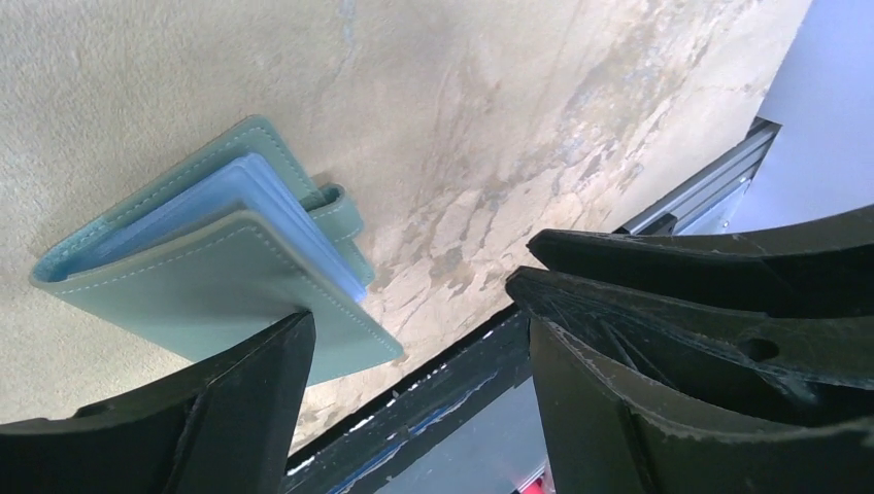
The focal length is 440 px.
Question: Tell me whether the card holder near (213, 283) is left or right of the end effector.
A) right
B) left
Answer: B) left

